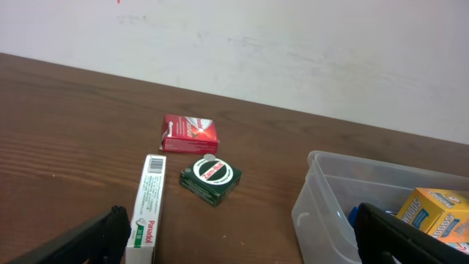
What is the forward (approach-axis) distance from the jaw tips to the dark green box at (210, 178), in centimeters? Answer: 19
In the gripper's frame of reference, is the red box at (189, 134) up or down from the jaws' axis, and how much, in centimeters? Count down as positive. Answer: 10
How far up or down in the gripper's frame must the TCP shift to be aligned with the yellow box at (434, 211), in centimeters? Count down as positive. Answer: 14
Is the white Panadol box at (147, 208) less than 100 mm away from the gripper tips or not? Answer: No
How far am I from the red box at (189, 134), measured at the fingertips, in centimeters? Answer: 30
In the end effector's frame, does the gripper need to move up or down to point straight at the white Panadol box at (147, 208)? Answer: down
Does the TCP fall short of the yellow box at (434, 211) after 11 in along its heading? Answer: No
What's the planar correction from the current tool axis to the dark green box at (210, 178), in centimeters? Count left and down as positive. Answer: 3, 12
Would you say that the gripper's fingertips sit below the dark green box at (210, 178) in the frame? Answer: Yes
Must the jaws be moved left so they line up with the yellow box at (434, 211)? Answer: No
